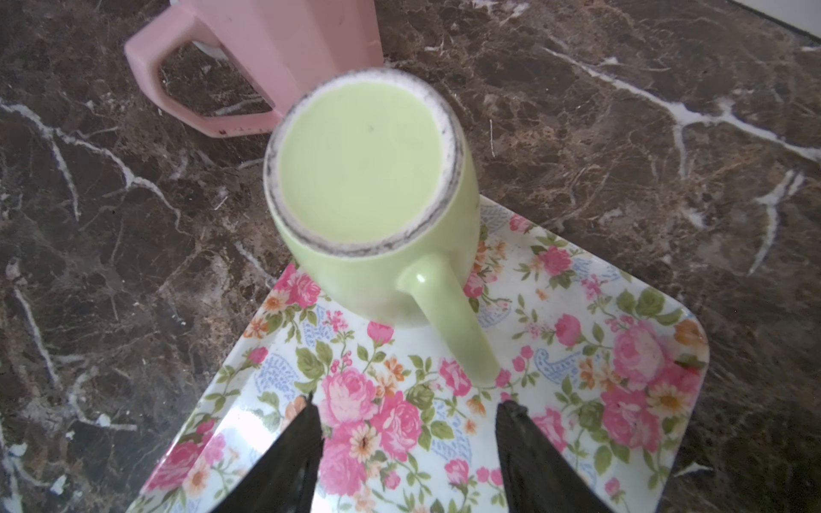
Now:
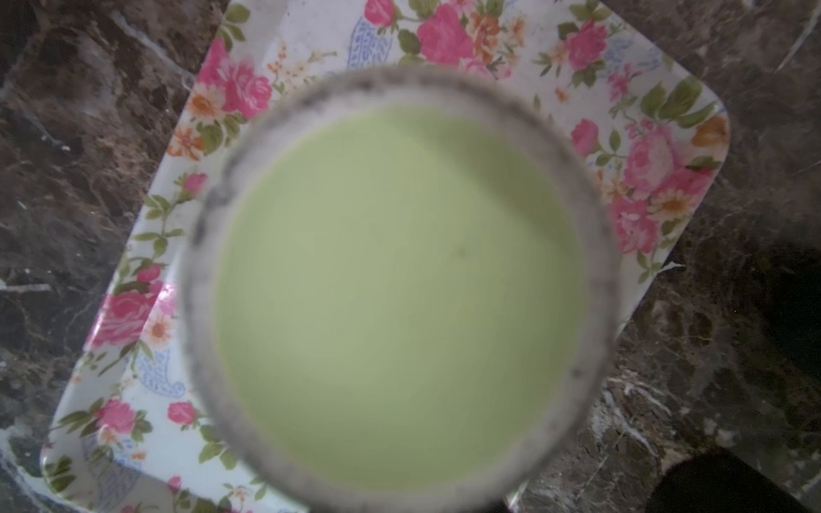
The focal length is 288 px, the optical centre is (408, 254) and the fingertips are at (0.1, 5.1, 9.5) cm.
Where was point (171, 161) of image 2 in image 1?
[244, 340]
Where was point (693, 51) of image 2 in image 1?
[658, 259]
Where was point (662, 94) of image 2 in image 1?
[632, 297]
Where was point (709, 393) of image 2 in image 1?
out of view
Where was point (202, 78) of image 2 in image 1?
[277, 286]
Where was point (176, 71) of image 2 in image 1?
[263, 275]
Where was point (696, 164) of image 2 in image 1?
[683, 360]
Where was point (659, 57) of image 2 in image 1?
[617, 273]
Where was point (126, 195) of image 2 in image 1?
[209, 358]
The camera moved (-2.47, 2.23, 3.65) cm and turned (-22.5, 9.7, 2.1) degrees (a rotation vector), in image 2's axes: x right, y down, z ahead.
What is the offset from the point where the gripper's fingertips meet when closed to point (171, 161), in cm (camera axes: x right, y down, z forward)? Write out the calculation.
Match in image 1: (244, 340)
Lens distortion: small, but non-square pixels can throw off triangulation
Depth by eye: about 11.7 cm
Right of the camera: about -9.7 cm
Down from the camera: about -3.5 cm
Offset = (right, down, depth) - fingertips = (-9.7, -3.5, 11.7) - (0.1, 5.1, 9.5) = (-9.8, -8.6, 2.2) cm
Is that point where the fingertips would close? no
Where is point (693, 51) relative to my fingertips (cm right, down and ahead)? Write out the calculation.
Match in image 1: (658, 259)
Lens distortion: small
Without the rotation = (658, 259) rotated by (22.5, -9.7, -2.1) degrees = (595, 139)
Parallax in x = 595 - 693 = -98 px
Pixels from centre = 595 - 408 = 187 px
Depth = (focal length * move right - pixels from centre * move ahead) / parallax = (288 * (-2.47) - 187 * 3.65) / (-98) = (-711.36 - 682.55) / (-98) = -1393.91 / (-98) = 14.2 cm
Right of the camera: about 14.1 cm
Down from the camera: about -9.4 cm
Offset = (right, down, depth) - fingertips = (14.1, -9.4, 14.2) - (0.1, 5.1, 9.5) = (14.0, -14.5, 4.7) cm
Is that point where the fingertips would close? no
